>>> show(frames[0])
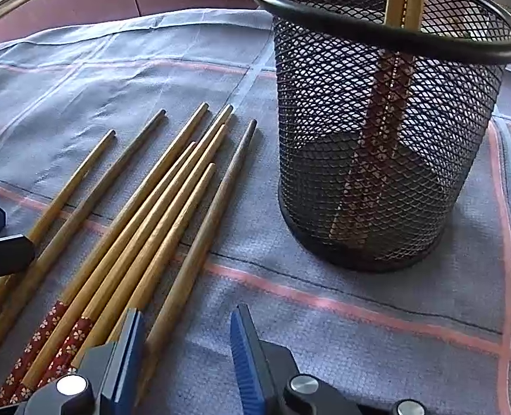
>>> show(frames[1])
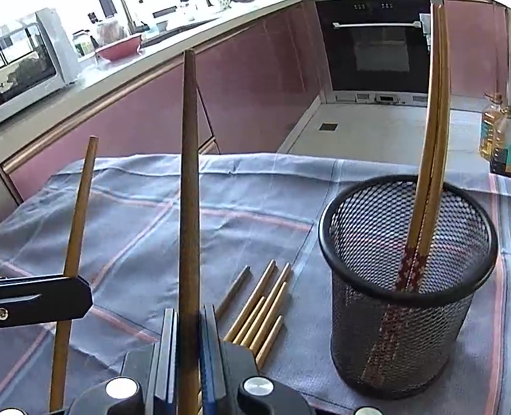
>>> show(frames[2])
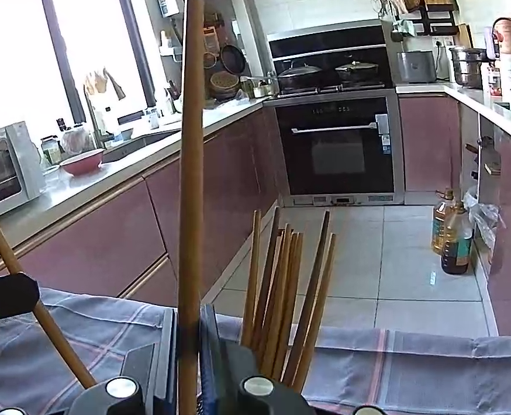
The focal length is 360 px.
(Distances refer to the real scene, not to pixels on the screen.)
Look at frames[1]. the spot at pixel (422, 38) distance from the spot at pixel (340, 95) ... 0.738 meters
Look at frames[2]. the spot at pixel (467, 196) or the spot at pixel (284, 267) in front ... the spot at pixel (284, 267)
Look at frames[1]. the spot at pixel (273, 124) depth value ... 1.771 meters
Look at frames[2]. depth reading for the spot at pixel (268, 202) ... 2.478 meters
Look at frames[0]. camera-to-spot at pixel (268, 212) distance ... 0.162 meters
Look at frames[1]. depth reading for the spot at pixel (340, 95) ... 2.381 meters
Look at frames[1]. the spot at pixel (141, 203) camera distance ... 0.411 meters
